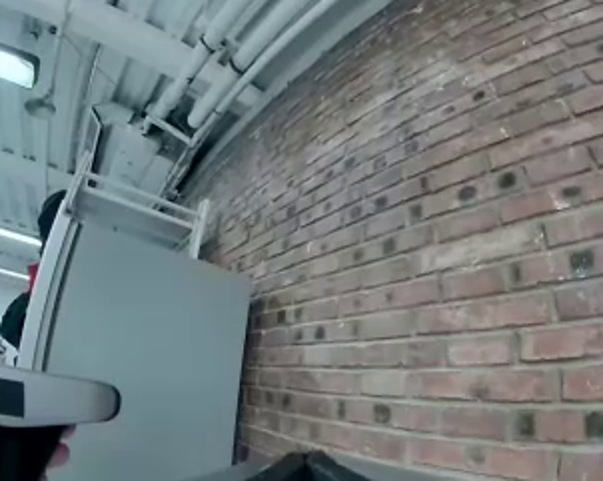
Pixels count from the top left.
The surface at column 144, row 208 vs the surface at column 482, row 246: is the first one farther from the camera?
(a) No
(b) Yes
(b)
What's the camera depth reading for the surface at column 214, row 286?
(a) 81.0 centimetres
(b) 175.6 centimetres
(a)
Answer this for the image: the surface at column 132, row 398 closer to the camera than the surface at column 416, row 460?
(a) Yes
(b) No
(b)
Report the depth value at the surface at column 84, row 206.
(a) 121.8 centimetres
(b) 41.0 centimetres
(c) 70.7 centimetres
(a)
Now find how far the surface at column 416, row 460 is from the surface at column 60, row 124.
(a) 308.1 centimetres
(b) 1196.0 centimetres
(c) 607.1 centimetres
(a)
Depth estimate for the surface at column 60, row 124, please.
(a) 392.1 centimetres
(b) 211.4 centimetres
(b)
